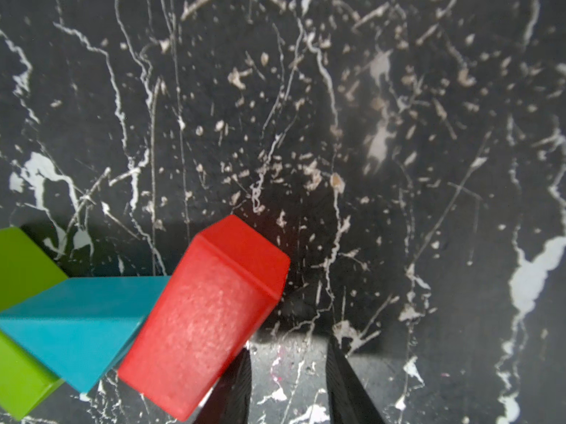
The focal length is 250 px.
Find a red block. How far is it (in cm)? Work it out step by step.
Position in the image: (221, 296)
Endpoints: (165, 287), (243, 346)
Span in the image = √((243 - 165)² + (346 - 287)²) = 98 px
Actual span ≈ 2.8 cm
Distance from the camera = focal length × actual span / span in the image = 250 × 2.8 / 98 = 7.1 cm
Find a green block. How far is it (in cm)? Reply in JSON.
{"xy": [2, 270], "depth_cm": 9.4}
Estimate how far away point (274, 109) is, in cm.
8.5
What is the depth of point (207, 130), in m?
0.089
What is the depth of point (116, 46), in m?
0.087
